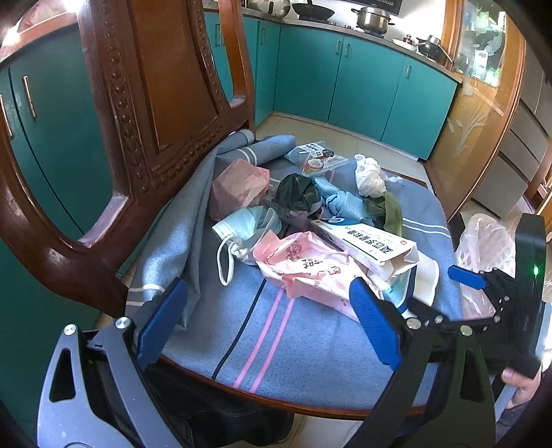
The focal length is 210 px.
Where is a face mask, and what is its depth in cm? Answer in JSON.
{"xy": [240, 231], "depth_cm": 19.5}
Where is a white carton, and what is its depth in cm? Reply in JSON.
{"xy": [384, 252], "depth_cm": 16.3}
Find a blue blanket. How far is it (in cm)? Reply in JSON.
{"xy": [259, 341], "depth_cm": 17.5}
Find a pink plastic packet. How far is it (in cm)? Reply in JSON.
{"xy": [299, 263], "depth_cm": 18.7}
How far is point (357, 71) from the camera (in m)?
1.044
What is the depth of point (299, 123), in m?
1.446
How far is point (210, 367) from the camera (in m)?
0.149
